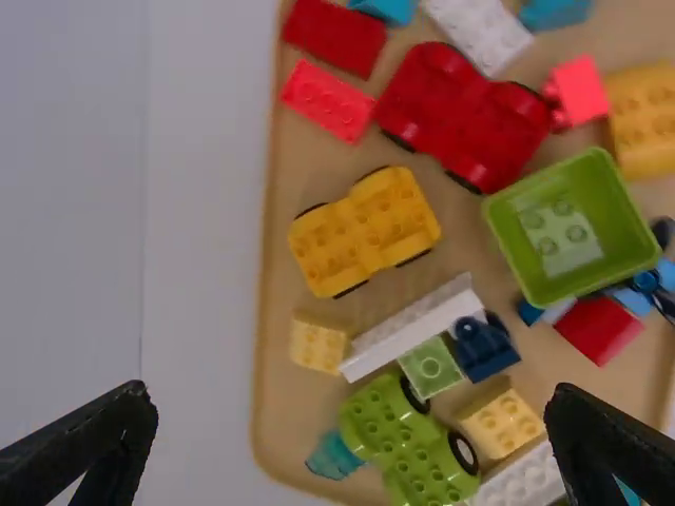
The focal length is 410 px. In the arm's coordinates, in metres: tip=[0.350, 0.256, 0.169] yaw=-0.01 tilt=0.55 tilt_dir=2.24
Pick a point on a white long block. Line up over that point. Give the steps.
White long block: at (411, 326)
Where the gripper would land: (442, 307)
Offset right in the picture: about -0.018 m
Offset up in the picture: about -0.012 m
Picture right, in the arm's axes = (cos(yaw), sin(yaw)) = (cos(-0.01), sin(-0.01)) = (1.000, -0.010)
Picture up, in the arm's axes = (-sin(yaw), cos(yaw)) = (0.010, 1.000)
Move = offset right * picture right + offset up * picture up = -0.018 * (1.000, -0.010) + (-0.012) * (0.010, 1.000) = (-0.018, -0.012) m
Goal = tip + move = (0.350, 0.256) + (-0.018, -0.012) = (0.332, 0.244) m
Length of the move = sqrt((-0.018)^2 + (-0.012)^2) = 0.022 m
Lined up to begin with (within 0.02 m)? 0.022 >= 0.02, so no
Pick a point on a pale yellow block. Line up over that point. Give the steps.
Pale yellow block: at (317, 343)
Where the gripper would land: (442, 307)
Offset right in the picture: about -0.089 m
Offset up in the picture: about -0.033 m
Picture right, in the arm's axes = (cos(yaw), sin(yaw)) = (cos(-0.01), sin(-0.01)) = (1.000, -0.010)
Picture up, in the arm's axes = (-sin(yaw), cos(yaw)) = (0.010, 1.000)
Move = offset right * picture right + offset up * picture up = -0.089 * (1.000, -0.010) + (-0.033) * (0.010, 1.000) = (-0.089, -0.032) m
Goal = tip + move = (0.350, 0.256) + (-0.089, -0.032) = (0.261, 0.224) m
Length of the move = sqrt((-0.089)^2 + (-0.032)^2) = 0.095 m
Lined up to begin with (within 0.02 m)? 0.095 >= 0.02, so no
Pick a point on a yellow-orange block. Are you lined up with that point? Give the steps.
Yellow-orange block: at (643, 117)
Where the gripper would land: (442, 307)
Offset right in the picture: about 0.101 m
Offset up in the picture: about 0.103 m
Picture right, in the arm's axes = (cos(yaw), sin(yaw)) = (cos(-0.01), sin(-0.01)) = (1.000, -0.010)
Picture up, in the arm's axes = (-sin(yaw), cos(yaw)) = (0.010, 1.000)
Move = offset right * picture right + offset up * picture up = 0.101 * (1.000, -0.010) + 0.103 * (0.010, 1.000) = (0.102, 0.102) m
Goal = tip + move = (0.350, 0.256) + (0.102, 0.102) = (0.452, 0.358) m
Length of the move = sqrt(0.102^2 + 0.102^2) = 0.144 m
Lined up (within 0.02 m)? 0.144 >= 0.02, so no
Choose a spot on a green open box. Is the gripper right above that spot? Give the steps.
Green open box: at (570, 226)
Where the gripper would land: (442, 307)
Offset right in the picture: about 0.067 m
Offset up in the picture: about 0.046 m
Picture right, in the arm's axes = (cos(yaw), sin(yaw)) = (cos(-0.01), sin(-0.01)) = (1.000, -0.010)
Picture up, in the arm's axes = (-sin(yaw), cos(yaw)) = (0.010, 1.000)
Move = offset right * picture right + offset up * picture up = 0.067 * (1.000, -0.010) + 0.046 * (0.010, 1.000) = (0.067, 0.045) m
Goal = tip + move = (0.350, 0.256) + (0.067, 0.045) = (0.417, 0.301) m
Length of the move = sqrt(0.067^2 + 0.045^2) = 0.081 m
Lined up (within 0.02 m)? 0.081 >= 0.02, so no
